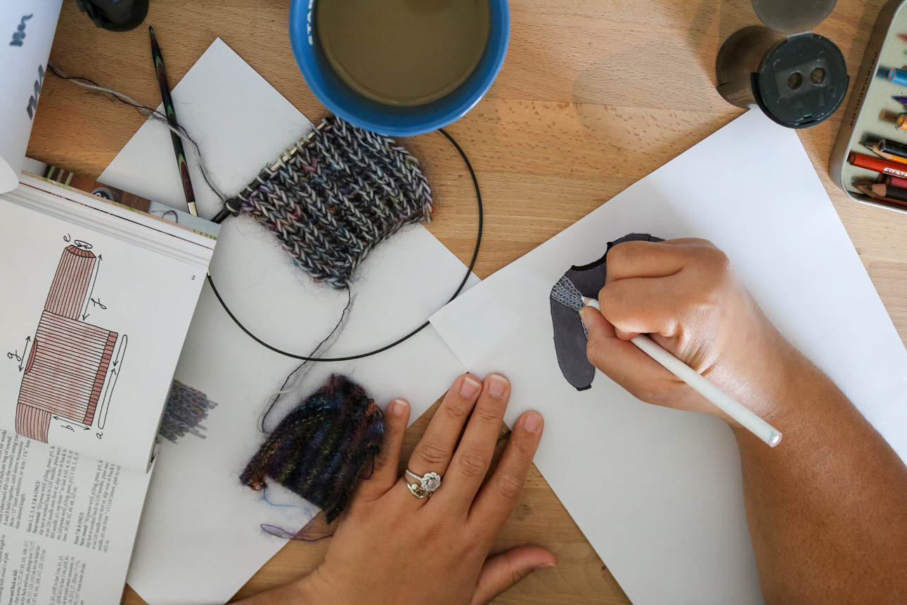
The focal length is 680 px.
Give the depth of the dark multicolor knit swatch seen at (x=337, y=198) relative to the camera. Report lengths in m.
0.414 m
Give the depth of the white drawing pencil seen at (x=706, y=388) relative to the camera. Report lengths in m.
0.332 m
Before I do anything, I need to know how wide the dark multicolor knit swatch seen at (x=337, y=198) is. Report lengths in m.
0.097 m
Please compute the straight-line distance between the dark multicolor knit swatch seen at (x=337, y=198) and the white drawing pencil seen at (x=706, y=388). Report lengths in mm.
236 mm
